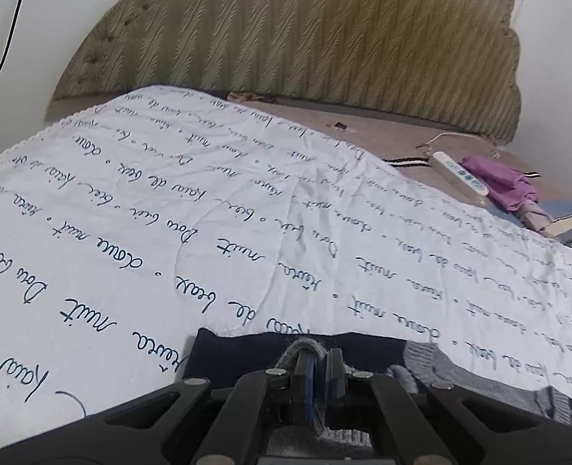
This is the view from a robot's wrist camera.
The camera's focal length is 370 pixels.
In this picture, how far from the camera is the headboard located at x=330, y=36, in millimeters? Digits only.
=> 902
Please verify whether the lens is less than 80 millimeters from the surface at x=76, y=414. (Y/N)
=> N
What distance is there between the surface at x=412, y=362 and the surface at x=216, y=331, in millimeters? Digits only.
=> 162
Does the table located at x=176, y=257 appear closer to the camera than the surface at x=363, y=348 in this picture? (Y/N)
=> Not in this picture
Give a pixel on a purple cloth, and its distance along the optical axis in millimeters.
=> x=504, y=180, 871 millimeters
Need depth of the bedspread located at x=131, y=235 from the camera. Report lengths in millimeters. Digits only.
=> 320
